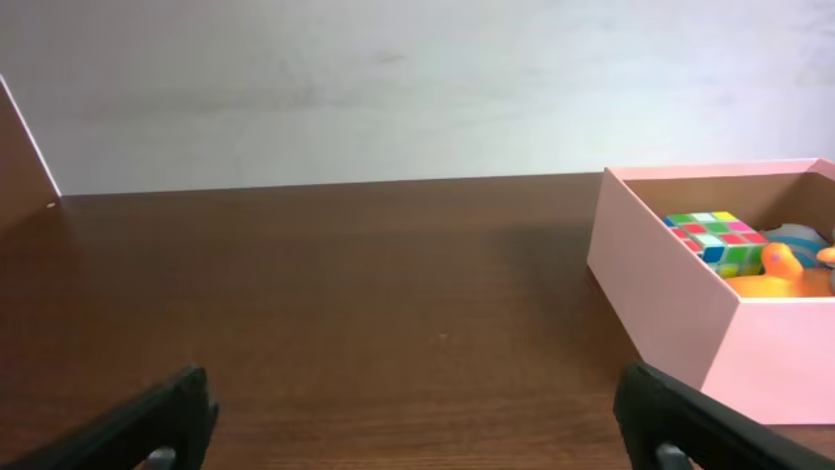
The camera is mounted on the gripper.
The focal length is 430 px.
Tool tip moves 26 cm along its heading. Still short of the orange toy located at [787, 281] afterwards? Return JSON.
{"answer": false}
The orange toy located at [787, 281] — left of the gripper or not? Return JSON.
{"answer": false}
